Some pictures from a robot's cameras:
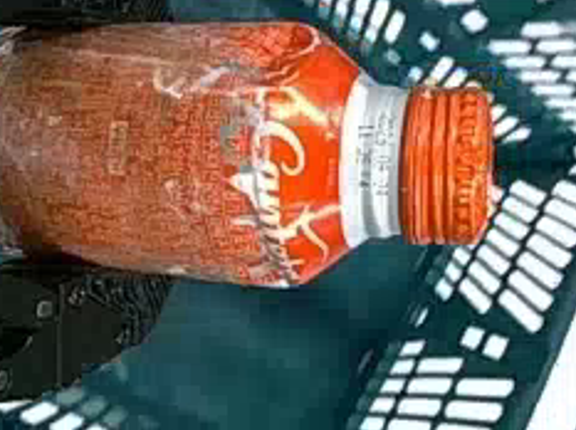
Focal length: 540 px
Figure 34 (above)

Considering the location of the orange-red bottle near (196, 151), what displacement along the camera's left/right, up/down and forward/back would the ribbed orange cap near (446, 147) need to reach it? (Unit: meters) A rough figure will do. 0.06 meters left, 0.00 meters down and 0.00 meters back
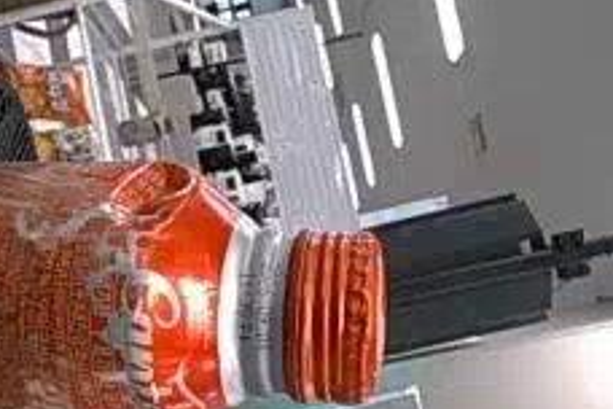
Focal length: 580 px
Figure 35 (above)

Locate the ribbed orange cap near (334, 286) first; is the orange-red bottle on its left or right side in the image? left
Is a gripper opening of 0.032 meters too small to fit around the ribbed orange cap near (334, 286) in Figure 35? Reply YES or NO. NO
